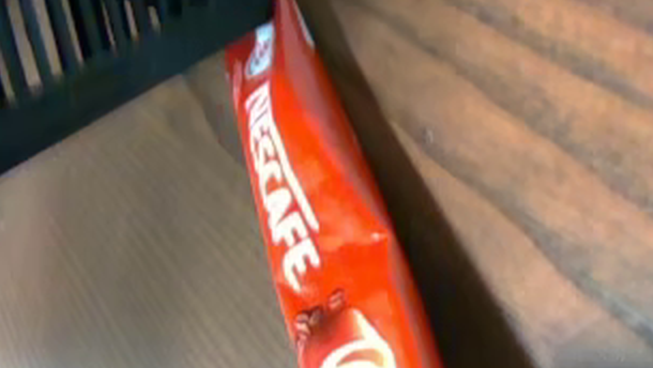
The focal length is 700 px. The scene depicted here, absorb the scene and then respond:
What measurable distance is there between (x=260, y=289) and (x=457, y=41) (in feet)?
0.245

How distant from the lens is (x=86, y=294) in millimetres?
247

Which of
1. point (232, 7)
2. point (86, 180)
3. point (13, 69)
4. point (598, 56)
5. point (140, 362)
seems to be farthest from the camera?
point (86, 180)

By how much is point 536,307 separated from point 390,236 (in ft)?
0.097

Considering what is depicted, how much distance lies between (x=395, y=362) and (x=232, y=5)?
0.271ft

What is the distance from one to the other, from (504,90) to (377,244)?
0.110 feet

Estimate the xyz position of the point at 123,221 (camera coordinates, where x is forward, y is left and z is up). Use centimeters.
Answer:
(22.9, 6.1, -1.2)

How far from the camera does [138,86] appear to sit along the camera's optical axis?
14.0cm

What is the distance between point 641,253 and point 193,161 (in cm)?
13.2

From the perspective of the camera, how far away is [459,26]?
122 mm

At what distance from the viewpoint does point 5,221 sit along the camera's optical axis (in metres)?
0.329

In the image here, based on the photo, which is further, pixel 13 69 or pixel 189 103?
pixel 189 103

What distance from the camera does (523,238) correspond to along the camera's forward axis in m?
0.105

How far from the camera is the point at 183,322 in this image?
0.191 meters

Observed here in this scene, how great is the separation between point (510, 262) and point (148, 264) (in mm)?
132

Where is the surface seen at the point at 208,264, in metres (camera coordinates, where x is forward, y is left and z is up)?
(0.183, 0.029, -0.021)

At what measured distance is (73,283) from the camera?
0.257 m

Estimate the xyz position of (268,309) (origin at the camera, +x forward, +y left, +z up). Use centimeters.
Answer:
(16.0, 1.2, -2.8)

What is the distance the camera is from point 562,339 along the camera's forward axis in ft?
0.318

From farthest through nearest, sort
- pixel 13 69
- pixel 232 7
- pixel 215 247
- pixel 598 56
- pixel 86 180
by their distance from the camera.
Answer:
pixel 86 180 > pixel 215 247 > pixel 232 7 > pixel 13 69 > pixel 598 56

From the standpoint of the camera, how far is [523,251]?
0.105 m

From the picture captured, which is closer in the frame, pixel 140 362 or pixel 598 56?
pixel 598 56

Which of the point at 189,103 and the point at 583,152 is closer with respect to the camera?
the point at 583,152
